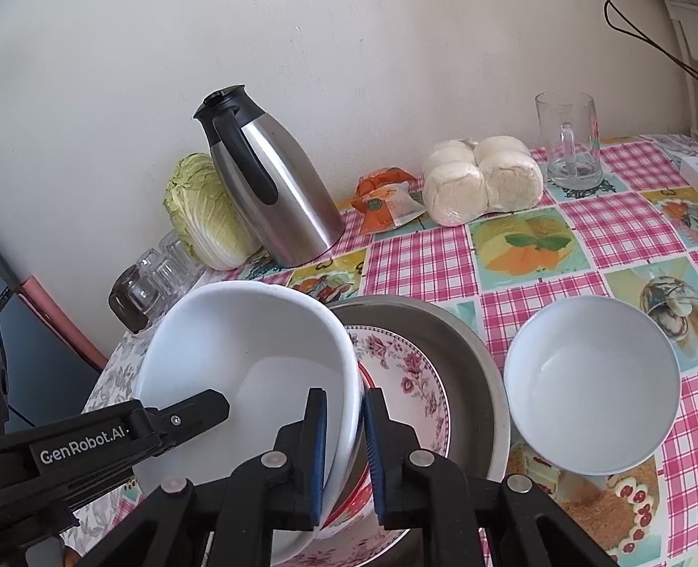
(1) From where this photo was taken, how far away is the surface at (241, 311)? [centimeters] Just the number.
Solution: 14.0
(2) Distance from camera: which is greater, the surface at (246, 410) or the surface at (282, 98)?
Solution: surface at (282, 98)
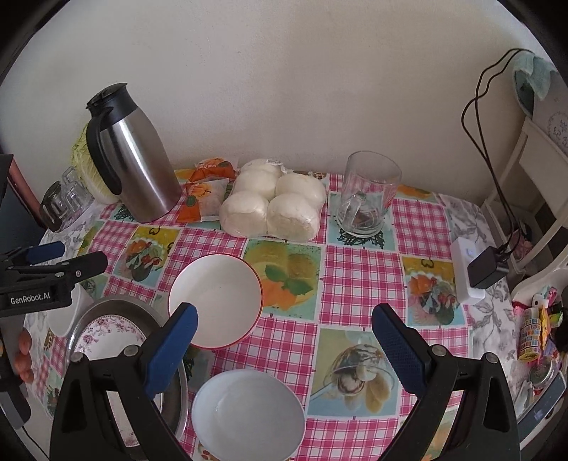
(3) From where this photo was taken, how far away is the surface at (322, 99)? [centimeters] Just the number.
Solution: 33.6
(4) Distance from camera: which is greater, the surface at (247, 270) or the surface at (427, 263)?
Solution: surface at (427, 263)
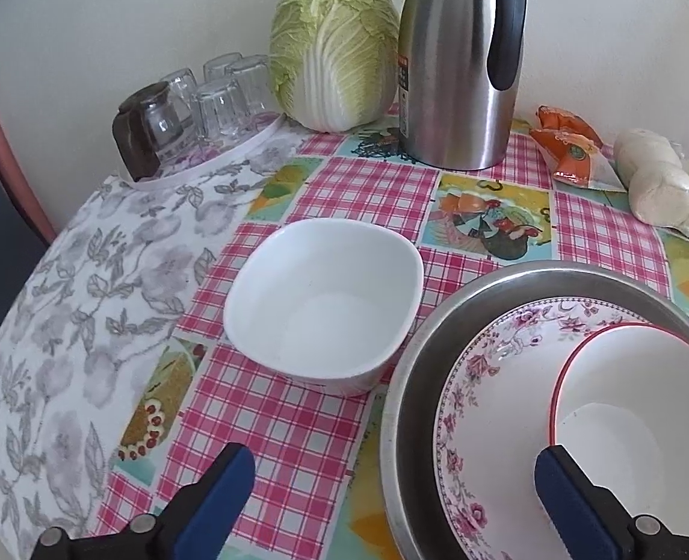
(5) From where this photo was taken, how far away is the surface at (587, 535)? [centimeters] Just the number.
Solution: 5.6
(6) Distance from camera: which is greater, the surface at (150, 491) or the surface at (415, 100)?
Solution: surface at (415, 100)
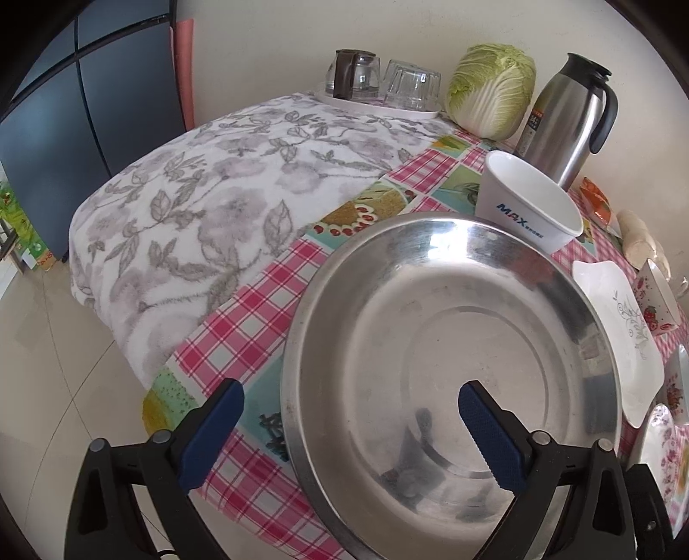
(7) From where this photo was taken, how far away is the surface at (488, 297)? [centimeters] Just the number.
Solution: 17.9
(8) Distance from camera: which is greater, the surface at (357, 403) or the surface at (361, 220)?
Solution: surface at (361, 220)
